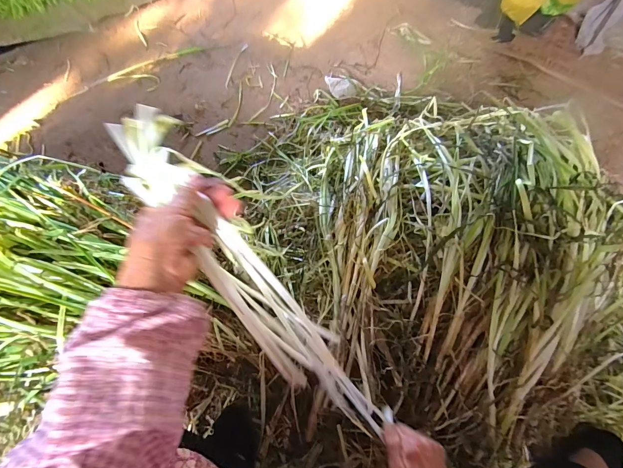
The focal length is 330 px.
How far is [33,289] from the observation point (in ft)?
1.417

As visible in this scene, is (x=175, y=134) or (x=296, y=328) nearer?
(x=296, y=328)

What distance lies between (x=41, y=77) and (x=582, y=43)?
199.8 centimetres

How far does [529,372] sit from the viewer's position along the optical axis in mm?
509

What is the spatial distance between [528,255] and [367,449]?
0.436 metres

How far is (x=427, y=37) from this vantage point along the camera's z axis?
1.295 meters

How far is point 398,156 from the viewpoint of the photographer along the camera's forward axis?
63.6 centimetres

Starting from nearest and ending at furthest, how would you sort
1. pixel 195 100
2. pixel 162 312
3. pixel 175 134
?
pixel 162 312
pixel 175 134
pixel 195 100

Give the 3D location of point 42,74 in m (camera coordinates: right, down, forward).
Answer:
(-0.873, -0.518, 1.083)

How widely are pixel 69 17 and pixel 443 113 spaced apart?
4.562 ft

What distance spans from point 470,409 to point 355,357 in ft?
0.672

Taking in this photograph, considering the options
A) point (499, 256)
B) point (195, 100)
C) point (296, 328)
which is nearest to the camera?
point (296, 328)

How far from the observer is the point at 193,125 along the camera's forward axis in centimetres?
99.0

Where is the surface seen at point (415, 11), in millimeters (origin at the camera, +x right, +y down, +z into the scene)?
(438, -936, 1399)

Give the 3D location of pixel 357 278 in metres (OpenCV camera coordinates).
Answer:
(0.082, 0.079, 0.579)

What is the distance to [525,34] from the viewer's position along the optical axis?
1.331 meters

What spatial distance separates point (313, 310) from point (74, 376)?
41.8 cm

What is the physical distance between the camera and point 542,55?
4.246 ft

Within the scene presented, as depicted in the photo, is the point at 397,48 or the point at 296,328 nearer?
the point at 296,328

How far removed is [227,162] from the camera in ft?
3.021

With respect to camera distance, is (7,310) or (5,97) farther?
(5,97)

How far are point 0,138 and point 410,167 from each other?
1.106 metres

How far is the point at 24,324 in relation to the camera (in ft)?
1.385
